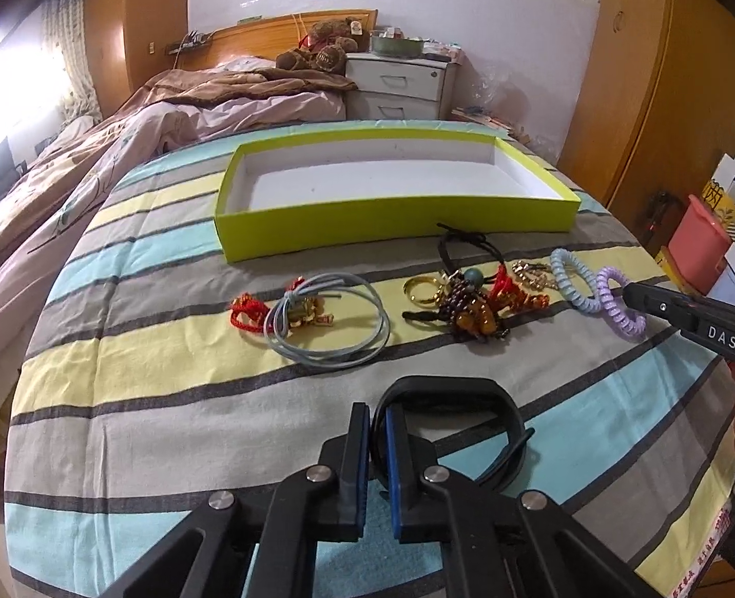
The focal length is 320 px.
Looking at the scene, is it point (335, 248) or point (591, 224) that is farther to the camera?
point (591, 224)

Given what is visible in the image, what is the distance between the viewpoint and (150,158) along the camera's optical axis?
525mm

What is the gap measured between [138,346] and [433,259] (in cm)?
18.7

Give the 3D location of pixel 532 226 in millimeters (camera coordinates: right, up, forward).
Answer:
(130, 61, 224)

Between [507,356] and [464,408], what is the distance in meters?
0.042

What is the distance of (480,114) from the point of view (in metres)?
1.289

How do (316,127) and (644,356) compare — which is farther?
(316,127)

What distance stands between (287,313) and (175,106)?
2.605ft

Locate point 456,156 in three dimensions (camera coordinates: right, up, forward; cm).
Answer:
(9.7, 16.2, 32.0)

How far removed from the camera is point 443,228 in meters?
0.209

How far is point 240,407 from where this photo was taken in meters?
0.125

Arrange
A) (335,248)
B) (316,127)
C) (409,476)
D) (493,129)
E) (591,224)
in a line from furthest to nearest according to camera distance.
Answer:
1. (493,129)
2. (316,127)
3. (591,224)
4. (335,248)
5. (409,476)

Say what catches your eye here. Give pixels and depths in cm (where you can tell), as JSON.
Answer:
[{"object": "black band", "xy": [449, 407]}, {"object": "empty green box", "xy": [398, 223], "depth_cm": 19.7}]

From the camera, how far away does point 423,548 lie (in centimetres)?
8.7

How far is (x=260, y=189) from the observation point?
255 mm

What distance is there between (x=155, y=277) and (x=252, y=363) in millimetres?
107

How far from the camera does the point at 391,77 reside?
1008mm

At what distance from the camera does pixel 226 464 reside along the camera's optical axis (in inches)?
4.19
